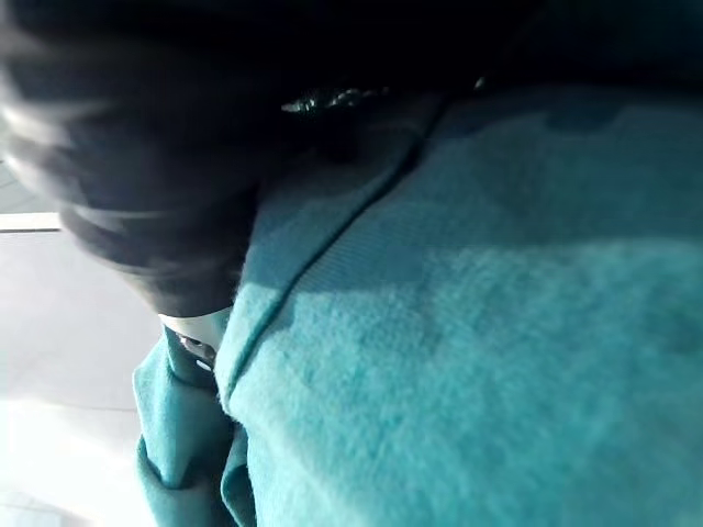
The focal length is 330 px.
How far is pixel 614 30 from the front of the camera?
1.87 inches

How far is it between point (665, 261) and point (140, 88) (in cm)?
7.5

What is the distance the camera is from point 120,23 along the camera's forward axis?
0.043 meters

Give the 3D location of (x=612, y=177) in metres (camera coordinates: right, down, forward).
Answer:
(0.039, -0.014, 0.047)

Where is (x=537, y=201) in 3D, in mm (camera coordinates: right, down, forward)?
(30, -11, 50)

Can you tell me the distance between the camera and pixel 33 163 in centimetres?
6.0

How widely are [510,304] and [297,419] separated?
3.9 centimetres

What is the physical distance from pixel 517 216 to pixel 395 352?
0.028 metres

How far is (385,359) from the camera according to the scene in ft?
0.171

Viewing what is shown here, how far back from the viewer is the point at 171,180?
5.8cm

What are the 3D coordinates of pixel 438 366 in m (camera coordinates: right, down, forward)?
(0.014, 0.013, 0.048)

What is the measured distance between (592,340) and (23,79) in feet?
0.276

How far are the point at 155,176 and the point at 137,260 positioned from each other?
22 mm

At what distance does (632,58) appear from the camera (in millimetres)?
49

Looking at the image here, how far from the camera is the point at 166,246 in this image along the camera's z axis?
0.222ft

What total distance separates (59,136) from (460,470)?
0.084 meters

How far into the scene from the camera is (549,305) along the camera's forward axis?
0.045 m

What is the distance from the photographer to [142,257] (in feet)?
0.228
